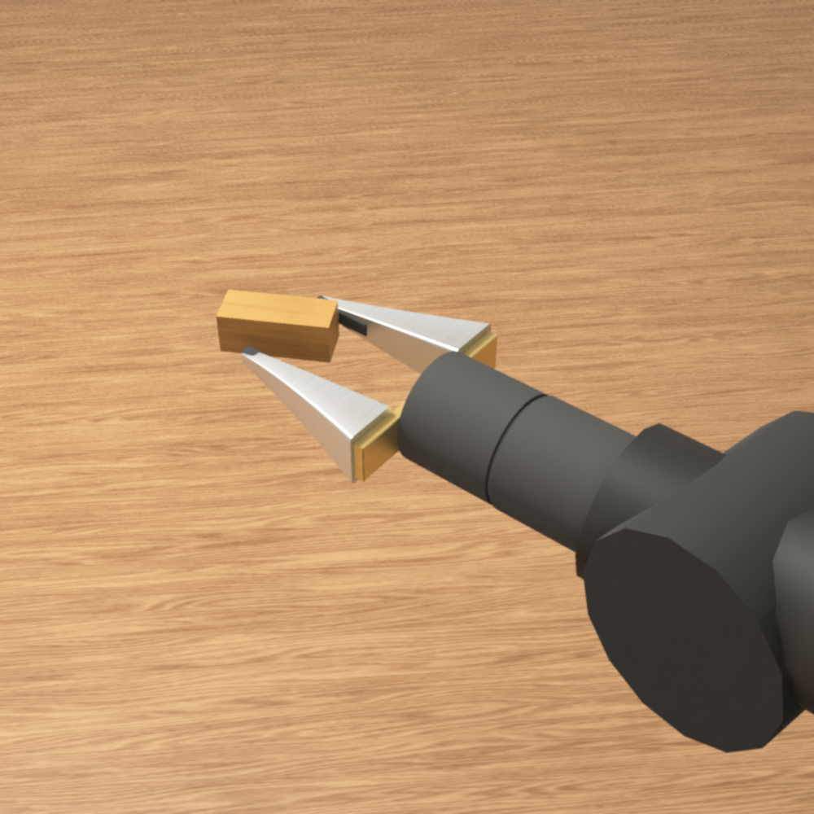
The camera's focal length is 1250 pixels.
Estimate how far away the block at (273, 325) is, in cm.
66.1
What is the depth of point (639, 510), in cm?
53.0
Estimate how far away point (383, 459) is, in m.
0.607
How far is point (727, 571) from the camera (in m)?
0.477
